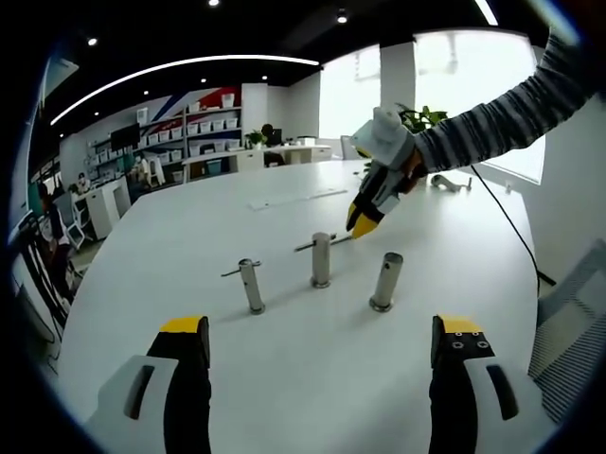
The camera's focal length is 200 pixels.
(1) Depth estimate for the surface at (412,346), please.
[A] 26 millimetres
[B] 152 millimetres
[C] 84 millimetres
[D] 47 millimetres
Solution: B
(2) Depth estimate for the surface at (362,117), please.
[A] 10010 millimetres
[B] 1726 millimetres
[C] 5572 millimetres
[D] 3101 millimetres
Solution: D
(3) Depth estimate for the surface at (319,304), please.
[A] 210 millimetres
[B] 302 millimetres
Solution: A
(4) Depth estimate for the surface at (353,82), please.
[A] 10336 millimetres
[B] 19252 millimetres
[C] 2979 millimetres
[D] 5549 millimetres
Solution: C
(5) Depth estimate for the surface at (216,167), please.
[A] 4093 millimetres
[B] 2419 millimetres
[C] 11720 millimetres
[D] 6927 millimetres
Solution: A
